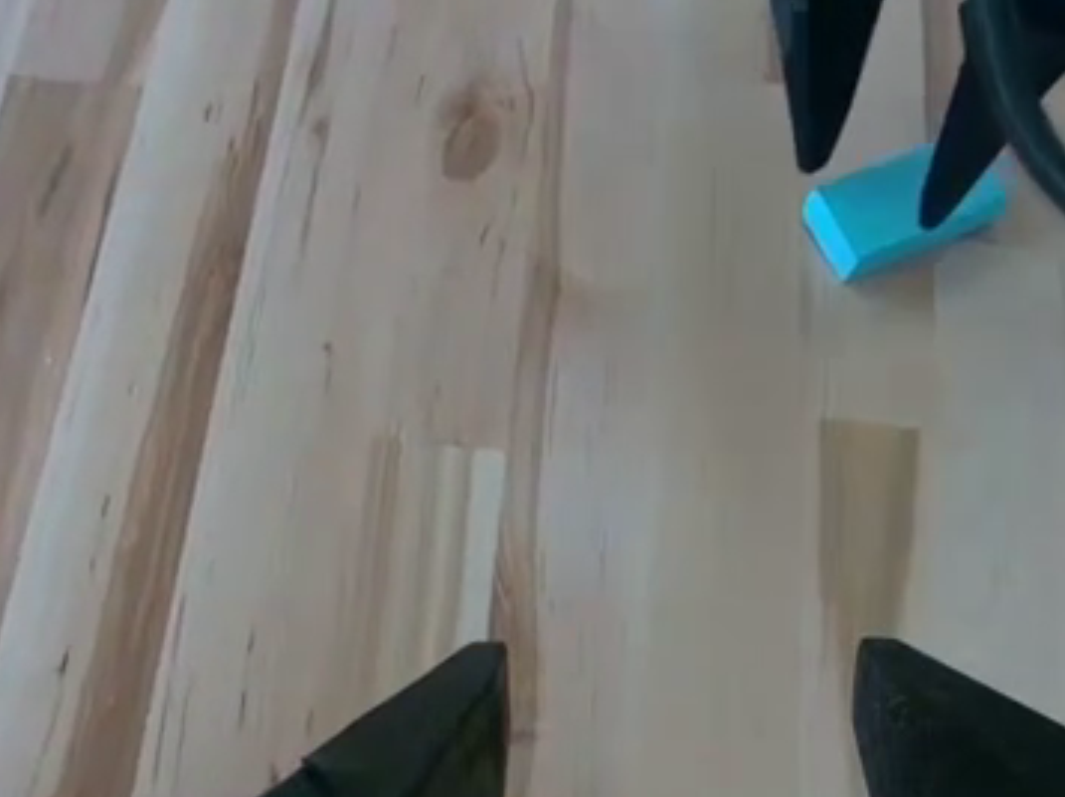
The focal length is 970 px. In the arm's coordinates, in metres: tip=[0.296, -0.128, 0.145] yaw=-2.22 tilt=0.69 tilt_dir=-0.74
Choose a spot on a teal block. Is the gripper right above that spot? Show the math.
Teal block: pixel (860, 210)
Going straight down, the gripper lands at: (604, 794)
Gap right in the picture ≈ 0.081 m
Gap up in the picture ≈ 0.178 m
Picture right, in the arm's axes = (cos(yaw), sin(yaw)) = (cos(-2.22), sin(-2.22)) = (-0.605, -0.797)
Picture up, in the arm's axes = (-sin(yaw), cos(yaw)) = (0.797, -0.605)
Move = gap right × picture right + gap up × picture up = 0.081 × (-0.605, -0.797) + 0.178 × (0.797, -0.605) = (0.093, -0.172) m
Target = tip + move = (0.296, -0.128) + (0.093, -0.172) = (0.389, -0.300) m
Length of the move = √(0.093² + (-0.172)²) = 0.196 m
Lined up (within 0.02 m)? 0.196 ≥ 0.02, so no
